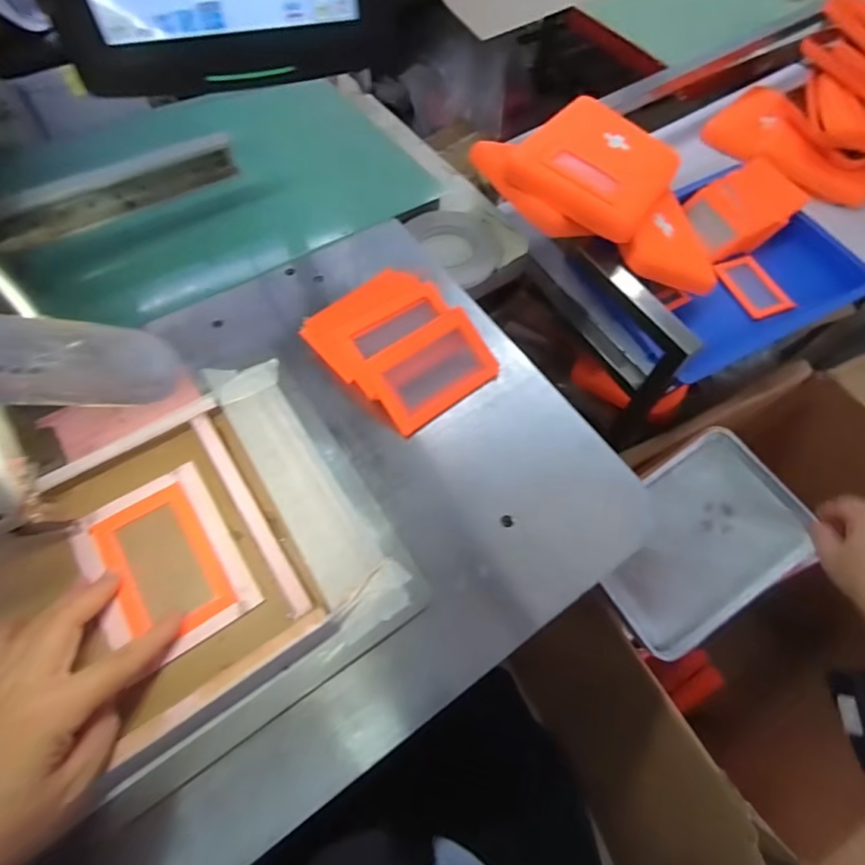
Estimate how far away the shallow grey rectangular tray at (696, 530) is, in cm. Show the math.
Endpoints: (614, 605), (782, 482)
Actual size ~ 25.9 cm
Size in the image = sqrt((782 - 614)**2 + (605 - 482)**2) = 208 px
Focal length ~ 480 px
Depth = focal length * actual size / size in the image = 480 * 25.9 / 208 = 59.8 cm
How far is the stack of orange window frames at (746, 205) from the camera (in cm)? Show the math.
Endpoints: (706, 247), (802, 190)
Actual size ~ 16.7 cm
Size in the image = sqrt((802 - 706)**2 + (247 - 190)**2) = 112 px
Depth = focal length * actual size / size in the image = 480 * 16.7 / 112 = 71.6 cm
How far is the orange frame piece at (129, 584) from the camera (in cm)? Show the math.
Endpoints: (130, 504), (193, 630)
Actual size ~ 9.7 cm
Size in the image = sqrt((193 - 130)**2 + (630 - 504)**2) = 141 px
Depth = focal length * actual size / size in the image = 480 * 9.7 / 141 = 33.0 cm
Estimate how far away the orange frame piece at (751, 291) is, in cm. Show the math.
Endpoints: (727, 261), (776, 314)
Actual size ~ 10.5 cm
Size in the image = sqrt((776 - 727)**2 + (314 - 261)**2) = 72 px
Depth = focal length * actual size / size in the image = 480 * 10.5 / 72 = 70.0 cm
